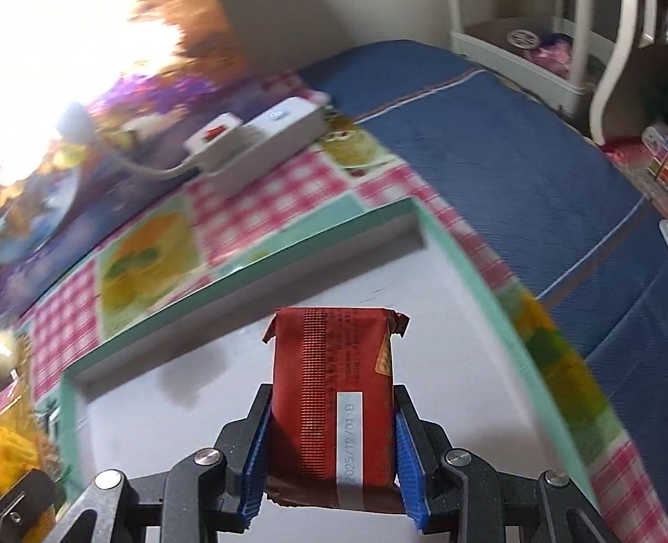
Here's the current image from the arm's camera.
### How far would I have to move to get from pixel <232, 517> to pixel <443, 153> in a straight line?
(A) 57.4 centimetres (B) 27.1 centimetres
(B)

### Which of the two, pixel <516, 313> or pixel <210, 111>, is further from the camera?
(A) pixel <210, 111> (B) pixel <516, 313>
(A)

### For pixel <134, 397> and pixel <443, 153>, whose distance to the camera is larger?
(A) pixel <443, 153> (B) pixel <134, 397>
(A)

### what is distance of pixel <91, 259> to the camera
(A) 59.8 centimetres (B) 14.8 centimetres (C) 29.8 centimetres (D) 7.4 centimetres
(C)

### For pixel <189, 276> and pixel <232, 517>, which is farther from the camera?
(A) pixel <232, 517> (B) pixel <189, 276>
(B)

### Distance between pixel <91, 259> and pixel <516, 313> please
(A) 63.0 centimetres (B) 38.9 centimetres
(B)

